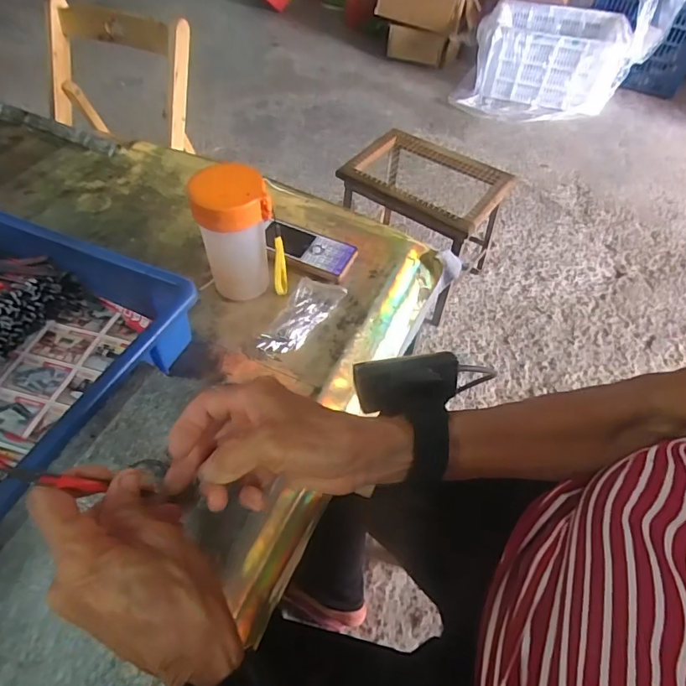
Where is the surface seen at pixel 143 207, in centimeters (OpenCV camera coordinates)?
(-25.6, -17.4, 61.0)

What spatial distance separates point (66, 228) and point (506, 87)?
1.899 metres

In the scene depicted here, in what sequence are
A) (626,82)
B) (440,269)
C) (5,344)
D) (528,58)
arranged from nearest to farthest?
(5,344), (440,269), (528,58), (626,82)

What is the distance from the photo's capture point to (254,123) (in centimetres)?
182.1

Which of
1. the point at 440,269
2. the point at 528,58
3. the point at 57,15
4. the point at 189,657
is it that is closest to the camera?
the point at 189,657

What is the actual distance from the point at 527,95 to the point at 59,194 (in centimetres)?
188.0

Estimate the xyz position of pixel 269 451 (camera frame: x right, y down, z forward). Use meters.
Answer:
(-0.039, 0.058, 0.253)

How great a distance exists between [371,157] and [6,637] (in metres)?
1.056

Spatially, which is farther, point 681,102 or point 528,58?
point 681,102

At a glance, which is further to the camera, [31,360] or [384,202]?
[384,202]

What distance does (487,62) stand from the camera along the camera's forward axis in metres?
1.845

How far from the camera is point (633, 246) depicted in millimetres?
1435

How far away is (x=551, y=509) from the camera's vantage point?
12.94 inches

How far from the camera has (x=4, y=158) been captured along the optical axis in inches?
25.53

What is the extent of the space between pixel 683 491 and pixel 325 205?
0.497 m

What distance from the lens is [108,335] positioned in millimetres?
480

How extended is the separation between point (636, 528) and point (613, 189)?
5.625ft

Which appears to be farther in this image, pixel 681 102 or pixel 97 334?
pixel 681 102

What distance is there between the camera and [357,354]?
490 millimetres

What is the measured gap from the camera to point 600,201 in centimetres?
156.7

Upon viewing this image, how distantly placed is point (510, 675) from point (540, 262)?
4.231ft

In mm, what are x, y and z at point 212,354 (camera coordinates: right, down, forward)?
(-132, 11, 479)

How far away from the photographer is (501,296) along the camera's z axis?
128.9 centimetres
